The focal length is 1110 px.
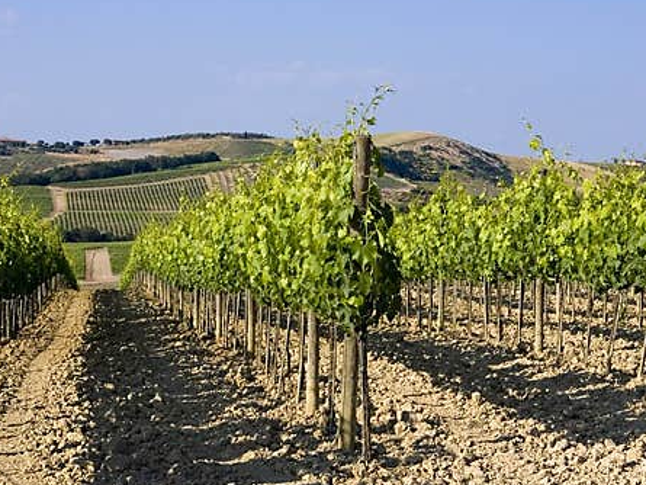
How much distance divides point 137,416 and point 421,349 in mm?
9739

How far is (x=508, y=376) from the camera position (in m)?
20.2

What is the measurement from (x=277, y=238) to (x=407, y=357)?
308 inches

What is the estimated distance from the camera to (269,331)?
2088 centimetres

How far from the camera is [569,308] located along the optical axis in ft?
114

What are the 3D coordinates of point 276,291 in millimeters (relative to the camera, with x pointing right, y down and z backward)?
(-704, 738, -16843)

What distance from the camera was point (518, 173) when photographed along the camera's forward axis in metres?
26.0

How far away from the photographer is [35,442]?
48.6 feet

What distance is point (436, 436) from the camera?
14.6m

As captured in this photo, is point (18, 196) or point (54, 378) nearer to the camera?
point (54, 378)

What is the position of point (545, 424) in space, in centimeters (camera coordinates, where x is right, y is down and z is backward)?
(306, 251, -1525)

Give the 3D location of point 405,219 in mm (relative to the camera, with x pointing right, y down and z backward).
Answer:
(2484, -672, -33449)

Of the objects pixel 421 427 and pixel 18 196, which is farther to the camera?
pixel 18 196

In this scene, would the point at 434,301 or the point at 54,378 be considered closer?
the point at 54,378

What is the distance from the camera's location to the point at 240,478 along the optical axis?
12.9m

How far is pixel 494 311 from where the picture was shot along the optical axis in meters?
36.1

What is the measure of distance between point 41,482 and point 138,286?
62.5 metres

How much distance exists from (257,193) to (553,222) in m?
7.09

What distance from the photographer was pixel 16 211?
32.9 m

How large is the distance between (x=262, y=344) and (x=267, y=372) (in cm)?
575

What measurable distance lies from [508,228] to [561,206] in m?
1.18

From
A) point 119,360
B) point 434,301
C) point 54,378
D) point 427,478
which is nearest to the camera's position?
point 427,478

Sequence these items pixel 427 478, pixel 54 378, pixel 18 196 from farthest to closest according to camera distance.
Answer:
1. pixel 18 196
2. pixel 54 378
3. pixel 427 478
